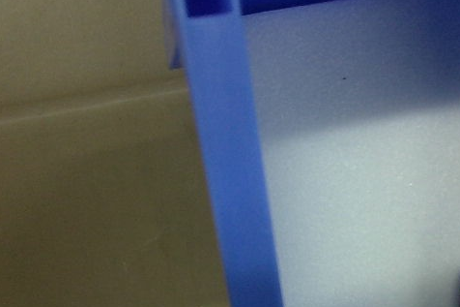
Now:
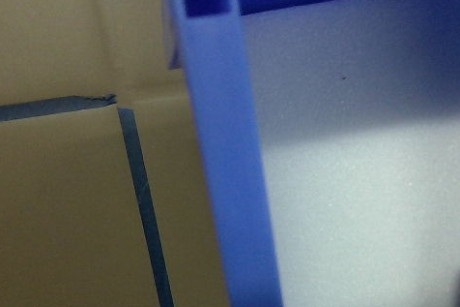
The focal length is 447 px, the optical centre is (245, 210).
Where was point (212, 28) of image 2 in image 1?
moved
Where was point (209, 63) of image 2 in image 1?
moved
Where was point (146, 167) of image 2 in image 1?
out of view
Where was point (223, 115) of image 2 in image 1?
moved
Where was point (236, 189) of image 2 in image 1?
moved
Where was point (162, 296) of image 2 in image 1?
out of view
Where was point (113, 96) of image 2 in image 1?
out of view
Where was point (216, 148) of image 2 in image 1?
moved
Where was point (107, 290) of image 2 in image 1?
out of view
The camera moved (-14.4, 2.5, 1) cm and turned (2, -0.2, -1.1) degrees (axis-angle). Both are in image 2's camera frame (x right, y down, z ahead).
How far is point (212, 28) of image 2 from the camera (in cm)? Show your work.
Match in image 1: it moved, so can't triangulate
Depth ≈ 8.6 cm
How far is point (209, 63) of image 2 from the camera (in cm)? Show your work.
Match in image 1: it moved, so can't triangulate
Depth ≈ 8.7 cm
